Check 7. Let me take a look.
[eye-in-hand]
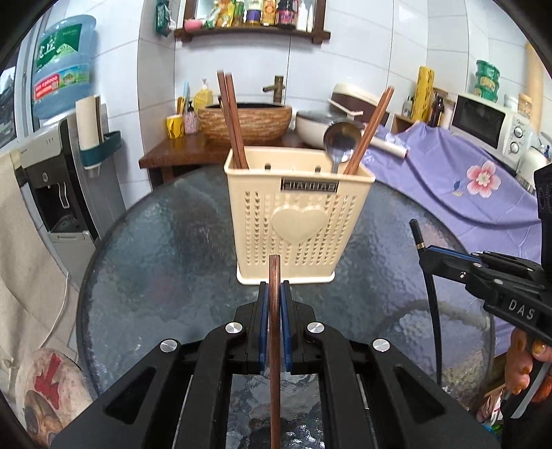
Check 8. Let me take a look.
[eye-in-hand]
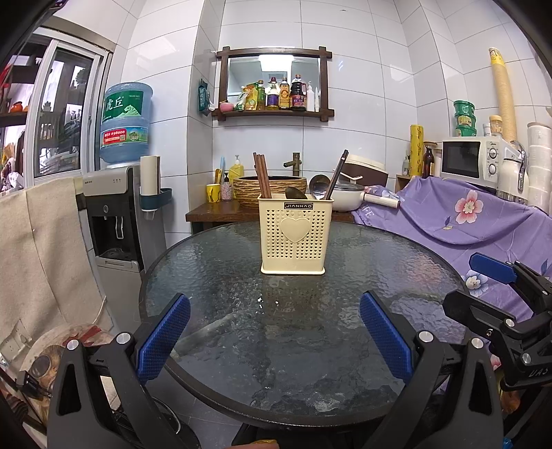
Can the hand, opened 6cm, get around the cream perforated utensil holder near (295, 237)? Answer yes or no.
no
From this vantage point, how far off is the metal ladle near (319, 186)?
about 42.7cm
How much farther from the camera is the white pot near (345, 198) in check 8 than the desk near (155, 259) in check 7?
63.8cm
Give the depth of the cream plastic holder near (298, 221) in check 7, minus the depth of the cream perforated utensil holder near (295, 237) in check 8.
-19.7cm
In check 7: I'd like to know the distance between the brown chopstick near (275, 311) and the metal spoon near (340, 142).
about 18.7cm
